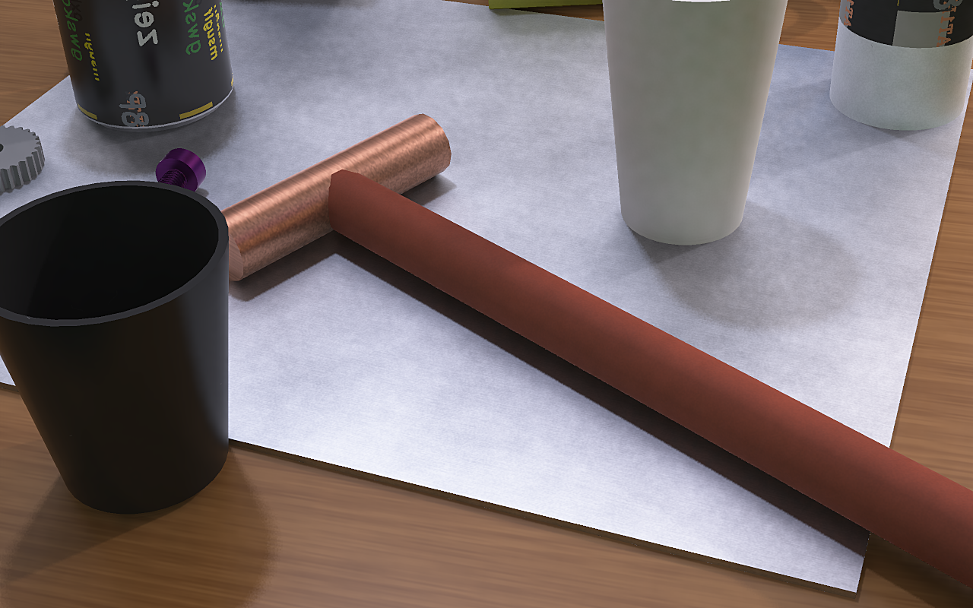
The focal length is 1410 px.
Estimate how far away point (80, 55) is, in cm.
62.8
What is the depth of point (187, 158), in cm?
59.1
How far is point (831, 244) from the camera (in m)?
0.56
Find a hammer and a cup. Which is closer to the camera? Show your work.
Hammer: pixel (601, 340), depth ≈ 47.4 cm
Cup: pixel (131, 368), depth ≈ 40.3 cm
Comparison: 40.3 < 47.4
Closer to the camera: cup
